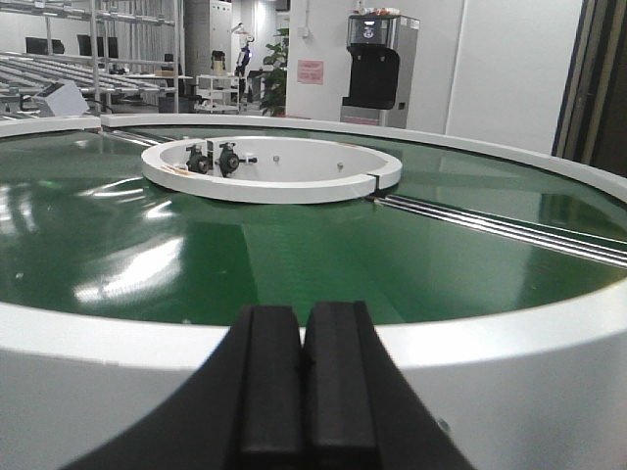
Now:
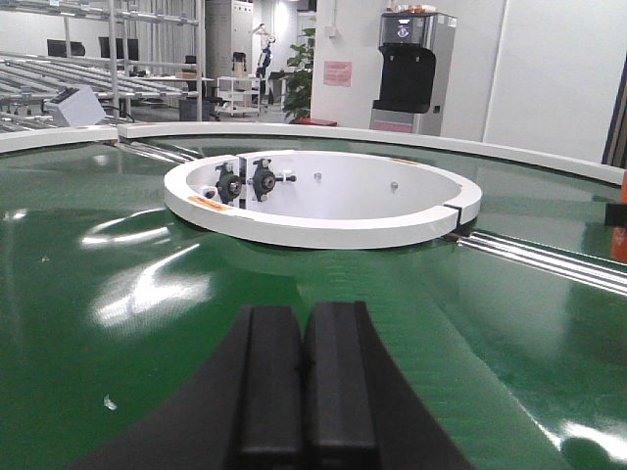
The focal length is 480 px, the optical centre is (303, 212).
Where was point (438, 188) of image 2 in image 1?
[370, 165]
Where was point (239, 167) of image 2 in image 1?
[207, 149]
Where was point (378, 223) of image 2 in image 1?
[309, 184]
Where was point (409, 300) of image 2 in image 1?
[321, 233]
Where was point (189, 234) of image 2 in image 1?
[160, 194]
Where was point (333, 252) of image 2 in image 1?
[273, 205]
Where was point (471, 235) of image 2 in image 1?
[387, 197]
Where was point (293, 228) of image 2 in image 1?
[242, 187]
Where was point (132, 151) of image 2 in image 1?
[114, 137]
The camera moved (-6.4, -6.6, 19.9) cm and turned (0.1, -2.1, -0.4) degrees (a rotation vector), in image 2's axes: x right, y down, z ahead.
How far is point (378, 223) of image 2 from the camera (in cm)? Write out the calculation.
Match in image 1: (309, 184)
Lens distortion: small
With the camera's turn undone = (309, 184) rotated by (-0.1, 2.1, 0.4) degrees = (327, 185)
Shift in x = 327 - 378 = -51 px
Pixels from centre = 327 - 303 = 24 px
Depth = (focal length * move right - pixels from centre * move ahead) / shift = (480 * (-6.4) - 24 * 19.9) / (-51) = (-3072 - 477.6) / (-51) = -3549.6 / (-51) = 69.6 cm
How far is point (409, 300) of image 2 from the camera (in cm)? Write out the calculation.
Match in image 1: (321, 233)
Lens distortion: small
With the camera's turn undone = (321, 233) rotated by (-0.1, 2.1, 0.4) degrees = (339, 234)
Shift in x = 339 - 409 = -70 px
Pixels from centre = 339 - 303 = 36 px
Depth = (focal length * move right - pixels from centre * move ahead) / shift = (480 * (-6.4) - 36 * 19.9) / (-70) = (-3072 - 716.4) / (-70) = -3788.4 / (-70) = 54.1 cm
